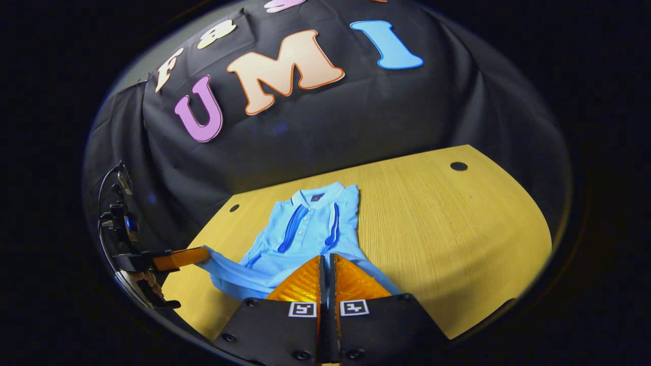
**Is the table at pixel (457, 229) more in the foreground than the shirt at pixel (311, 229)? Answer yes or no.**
yes

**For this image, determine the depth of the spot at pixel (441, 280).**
15 cm

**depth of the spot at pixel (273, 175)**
61 cm

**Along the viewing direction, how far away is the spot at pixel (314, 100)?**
43 cm

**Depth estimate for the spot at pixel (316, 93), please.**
42 cm

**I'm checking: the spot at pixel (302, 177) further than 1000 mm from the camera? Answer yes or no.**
no

